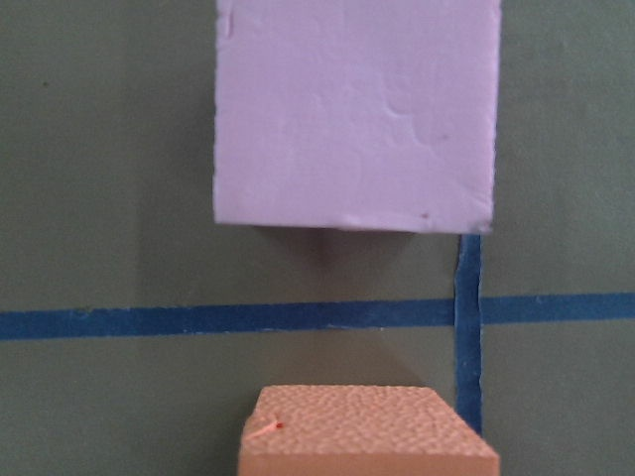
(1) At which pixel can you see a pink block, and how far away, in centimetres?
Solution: (x=356, y=110), 10 cm
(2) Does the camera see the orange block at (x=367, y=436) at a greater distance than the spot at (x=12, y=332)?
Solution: No
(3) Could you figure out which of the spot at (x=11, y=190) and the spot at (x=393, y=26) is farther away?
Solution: The spot at (x=11, y=190)
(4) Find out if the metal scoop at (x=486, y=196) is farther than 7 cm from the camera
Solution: Not in frame
